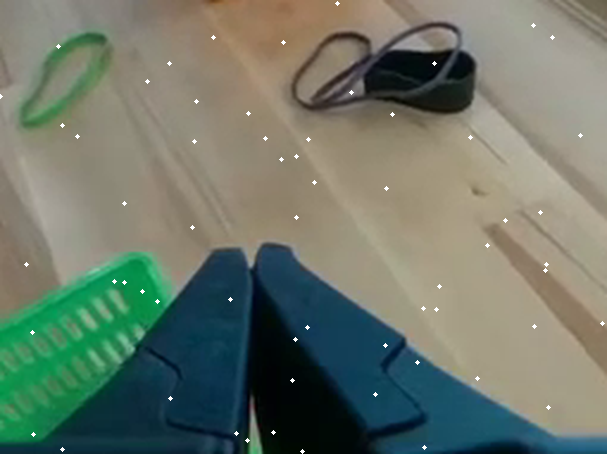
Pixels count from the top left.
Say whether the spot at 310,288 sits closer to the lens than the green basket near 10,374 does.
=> Yep.
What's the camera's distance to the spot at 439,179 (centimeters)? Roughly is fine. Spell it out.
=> Thirty-six centimetres.
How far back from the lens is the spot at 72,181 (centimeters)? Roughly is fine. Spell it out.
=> Forty centimetres.
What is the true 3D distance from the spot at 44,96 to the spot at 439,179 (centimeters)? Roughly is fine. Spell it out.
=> Twenty-three centimetres.
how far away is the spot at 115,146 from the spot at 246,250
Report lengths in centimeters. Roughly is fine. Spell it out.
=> Ten centimetres.
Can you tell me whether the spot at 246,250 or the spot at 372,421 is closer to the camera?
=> The spot at 372,421.
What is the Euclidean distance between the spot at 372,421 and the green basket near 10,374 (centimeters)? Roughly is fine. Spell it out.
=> Twenty-seven centimetres.
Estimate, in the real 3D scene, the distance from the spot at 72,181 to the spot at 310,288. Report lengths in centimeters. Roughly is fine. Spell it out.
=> Thirty-three centimetres.
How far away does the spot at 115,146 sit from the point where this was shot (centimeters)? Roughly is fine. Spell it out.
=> Forty centimetres.
